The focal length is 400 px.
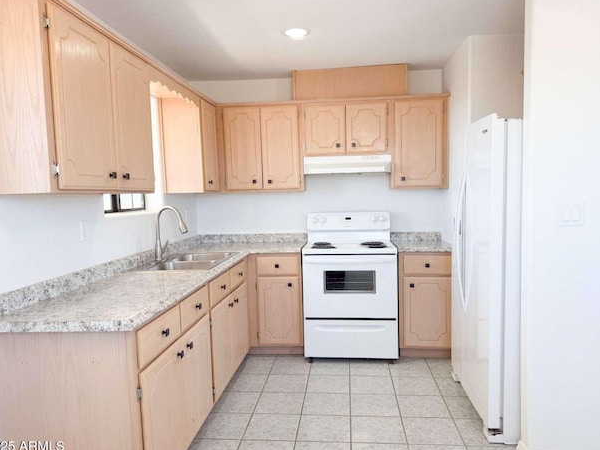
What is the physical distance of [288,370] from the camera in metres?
3.09

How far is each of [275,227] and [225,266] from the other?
130 centimetres

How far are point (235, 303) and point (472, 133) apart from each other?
1.92 meters

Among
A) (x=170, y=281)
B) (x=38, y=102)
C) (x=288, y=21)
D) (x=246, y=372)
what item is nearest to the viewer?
(x=38, y=102)

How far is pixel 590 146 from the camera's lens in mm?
1863

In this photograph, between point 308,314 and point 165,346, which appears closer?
point 165,346

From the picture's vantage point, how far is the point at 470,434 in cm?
220

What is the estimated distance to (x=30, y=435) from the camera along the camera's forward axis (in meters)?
1.53

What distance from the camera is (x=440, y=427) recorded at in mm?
2274

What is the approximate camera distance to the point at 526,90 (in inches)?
76.8

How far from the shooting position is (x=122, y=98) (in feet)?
6.50

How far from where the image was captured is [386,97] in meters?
3.33

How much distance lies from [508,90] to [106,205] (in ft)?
9.34

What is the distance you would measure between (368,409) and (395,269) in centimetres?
105

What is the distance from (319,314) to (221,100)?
219 cm

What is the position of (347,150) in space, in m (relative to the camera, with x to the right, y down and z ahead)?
(0.41, -0.64, 3.41)

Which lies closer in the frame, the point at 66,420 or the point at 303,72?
the point at 66,420

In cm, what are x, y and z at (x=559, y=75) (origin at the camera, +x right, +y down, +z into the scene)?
(122, -70, 186)

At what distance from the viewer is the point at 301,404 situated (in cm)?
257

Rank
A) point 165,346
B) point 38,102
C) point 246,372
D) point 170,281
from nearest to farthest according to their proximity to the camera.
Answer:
point 38,102
point 165,346
point 170,281
point 246,372

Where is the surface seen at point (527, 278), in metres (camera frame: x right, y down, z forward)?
(1.12, 0.26, 1.95)

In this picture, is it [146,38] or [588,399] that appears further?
[146,38]

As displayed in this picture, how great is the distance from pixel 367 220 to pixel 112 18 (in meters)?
2.41
